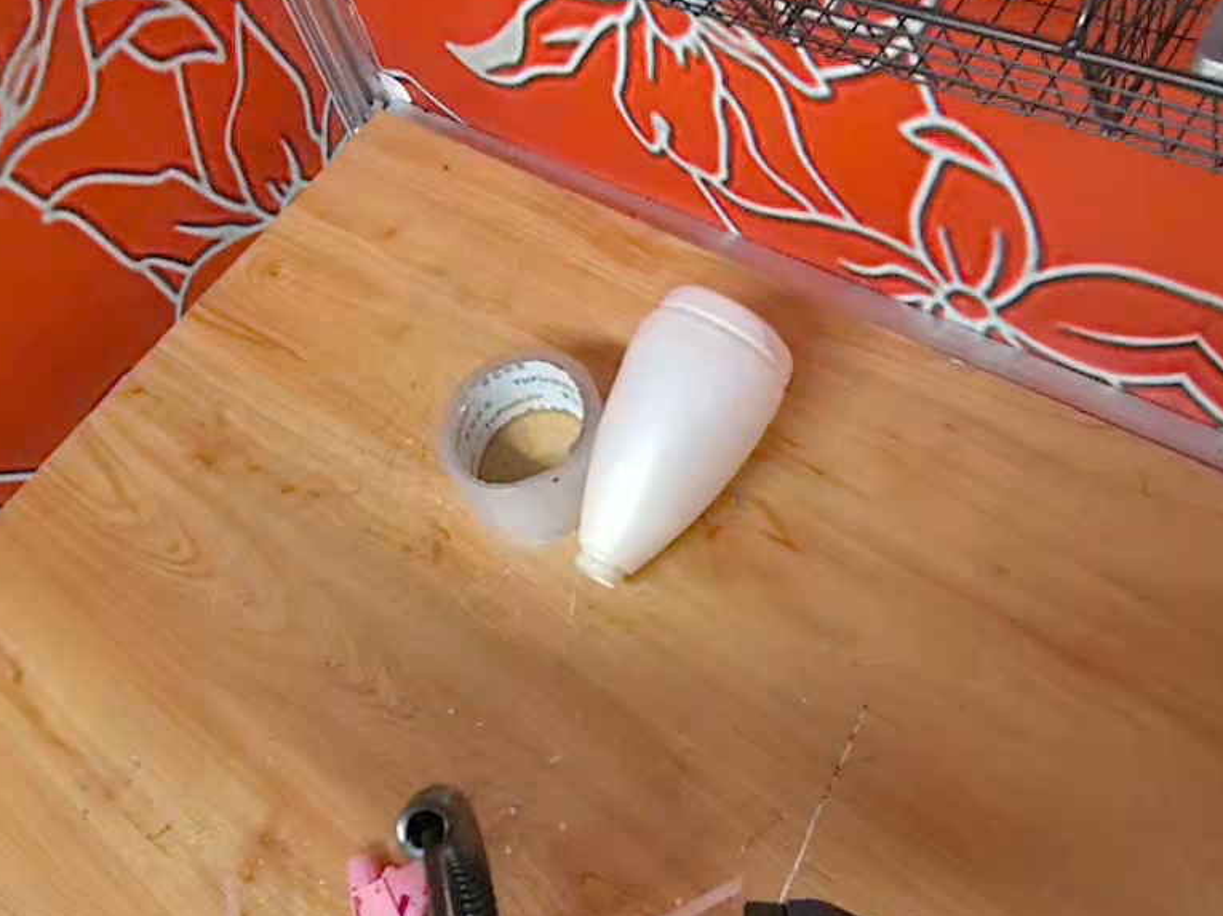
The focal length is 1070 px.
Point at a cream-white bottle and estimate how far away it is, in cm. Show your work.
Pixel: (704, 374)
Opposite edges: (602, 409), (732, 474)
Size in the image = √((732 - 602)² + (474 - 409)²) = 145 px
True size ≈ 7.2 cm
Depth = focal length · true size / size in the image = 1070 · 7.2 / 145 = 53.1 cm
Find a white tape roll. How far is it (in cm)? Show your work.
Pixel: (534, 381)
Opposite edges: (496, 533), (531, 351)
Size in the image = √((531 - 496)² + (533 - 351)²) = 185 px
True size ≈ 10.2 cm
Depth = focal length · true size / size in the image = 1070 · 10.2 / 185 = 59.0 cm
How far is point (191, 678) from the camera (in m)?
0.615
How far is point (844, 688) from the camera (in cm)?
51.7
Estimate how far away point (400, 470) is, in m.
0.649
